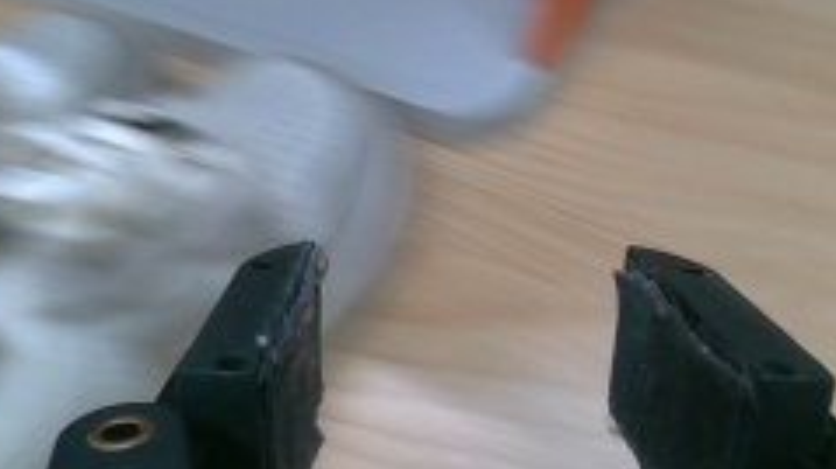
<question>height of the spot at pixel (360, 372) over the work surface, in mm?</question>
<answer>approximately 0 millimetres</answer>
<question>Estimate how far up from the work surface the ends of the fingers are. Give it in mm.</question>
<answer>approximately 69 millimetres</answer>
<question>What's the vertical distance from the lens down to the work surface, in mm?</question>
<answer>approximately 165 millimetres</answer>
